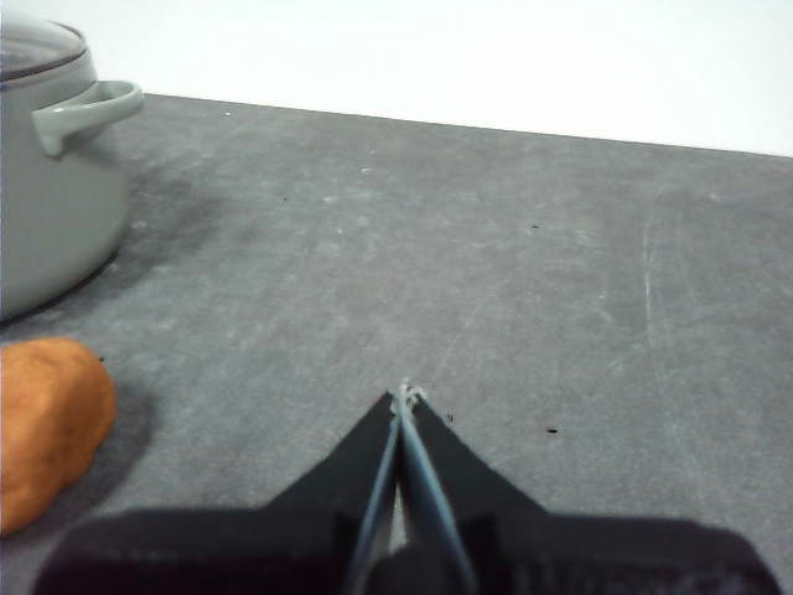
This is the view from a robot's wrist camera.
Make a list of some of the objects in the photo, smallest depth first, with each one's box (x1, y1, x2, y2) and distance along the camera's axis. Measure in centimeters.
orange plush toy: [0, 337, 115, 537]; 22.1 cm
gray cooking pot: [0, 10, 142, 320]; 32.1 cm

